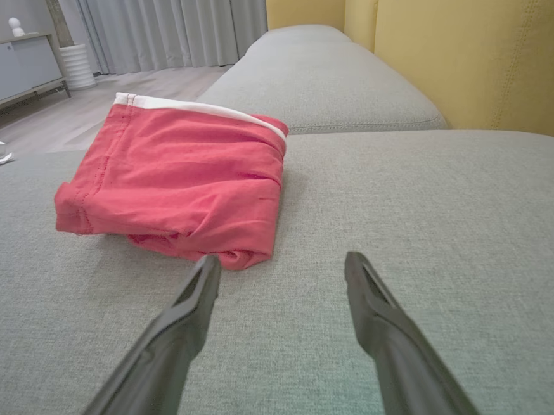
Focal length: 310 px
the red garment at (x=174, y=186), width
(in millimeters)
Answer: 151
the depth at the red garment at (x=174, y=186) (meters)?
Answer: 0.227
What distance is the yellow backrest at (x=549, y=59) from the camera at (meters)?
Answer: 0.439
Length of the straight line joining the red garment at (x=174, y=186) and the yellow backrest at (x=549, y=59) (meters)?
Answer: 0.564
